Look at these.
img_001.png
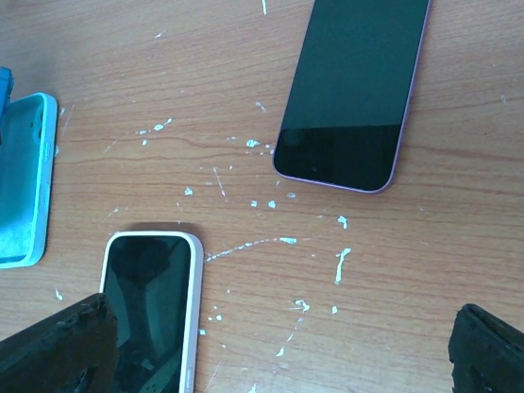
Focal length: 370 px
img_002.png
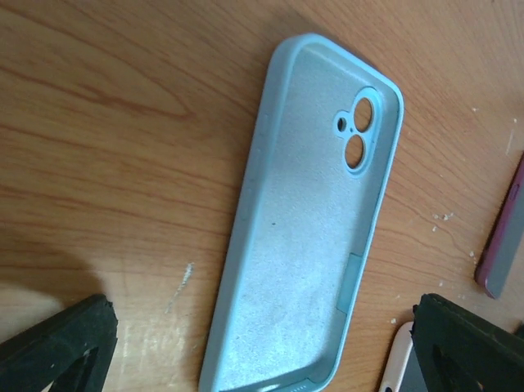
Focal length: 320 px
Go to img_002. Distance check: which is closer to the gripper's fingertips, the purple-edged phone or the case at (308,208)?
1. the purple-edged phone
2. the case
2. the case
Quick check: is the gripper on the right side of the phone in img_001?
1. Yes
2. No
2. No
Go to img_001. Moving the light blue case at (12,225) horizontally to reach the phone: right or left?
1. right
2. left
1. right
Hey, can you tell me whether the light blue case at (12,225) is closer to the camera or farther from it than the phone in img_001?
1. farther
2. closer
1. farther
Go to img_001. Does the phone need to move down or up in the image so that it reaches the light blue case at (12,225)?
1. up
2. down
2. down
